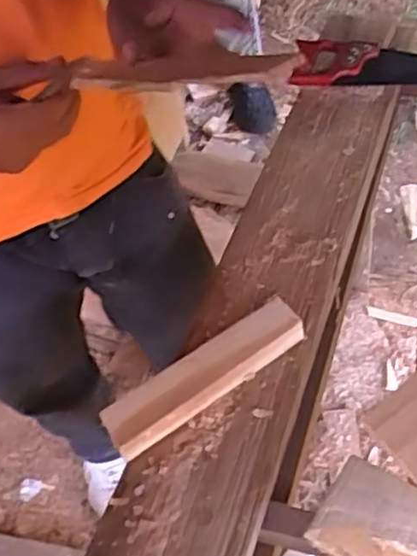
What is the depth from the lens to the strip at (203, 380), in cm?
73.6
